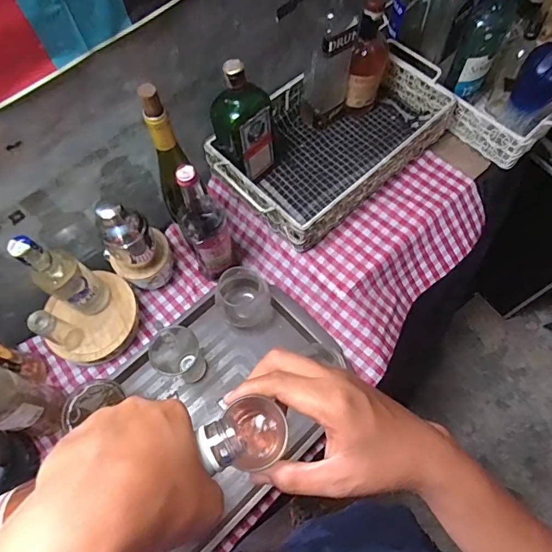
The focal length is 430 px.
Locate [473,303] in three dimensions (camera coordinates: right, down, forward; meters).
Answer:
(0.662, 0.093, 1.434)

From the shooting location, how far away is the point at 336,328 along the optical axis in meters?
0.725

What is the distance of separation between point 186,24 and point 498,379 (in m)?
1.321

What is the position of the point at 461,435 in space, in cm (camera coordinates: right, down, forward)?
(56.6, 48.8, 130.6)

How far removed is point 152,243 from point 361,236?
14.05 inches

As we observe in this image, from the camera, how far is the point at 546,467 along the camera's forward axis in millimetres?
1260

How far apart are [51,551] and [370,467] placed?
186 millimetres

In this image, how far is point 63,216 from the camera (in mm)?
646

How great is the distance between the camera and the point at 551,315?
1.416 metres

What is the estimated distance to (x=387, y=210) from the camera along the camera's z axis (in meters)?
0.773

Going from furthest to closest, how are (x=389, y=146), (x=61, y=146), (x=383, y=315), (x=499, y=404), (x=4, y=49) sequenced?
(x=499, y=404) → (x=389, y=146) → (x=383, y=315) → (x=61, y=146) → (x=4, y=49)

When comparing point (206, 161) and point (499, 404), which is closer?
point (206, 161)

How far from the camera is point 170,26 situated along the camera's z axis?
0.553 metres

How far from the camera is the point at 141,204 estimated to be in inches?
31.87

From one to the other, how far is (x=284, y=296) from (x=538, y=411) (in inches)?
41.03

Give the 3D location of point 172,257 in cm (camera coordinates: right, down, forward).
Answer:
(-19.1, -3.5, 79.3)

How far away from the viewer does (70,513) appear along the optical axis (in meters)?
0.189

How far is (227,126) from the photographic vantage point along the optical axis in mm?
679

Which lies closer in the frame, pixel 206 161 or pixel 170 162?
pixel 170 162

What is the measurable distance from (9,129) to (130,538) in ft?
1.593

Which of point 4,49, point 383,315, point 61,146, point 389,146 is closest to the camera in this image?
point 4,49

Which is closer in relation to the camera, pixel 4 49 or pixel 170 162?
pixel 4 49

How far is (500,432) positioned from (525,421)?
8.7 centimetres
